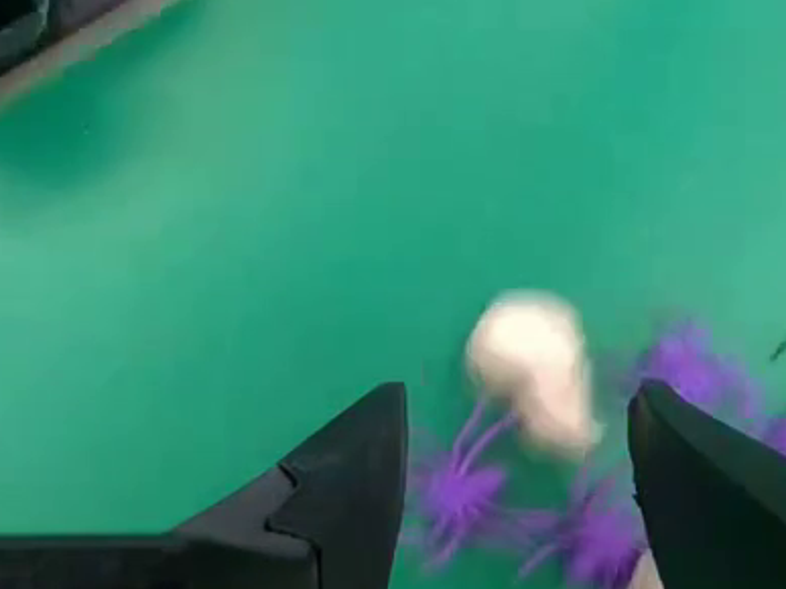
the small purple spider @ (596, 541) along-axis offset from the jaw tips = 13mm
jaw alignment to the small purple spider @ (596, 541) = Right 18mm, down 38mm
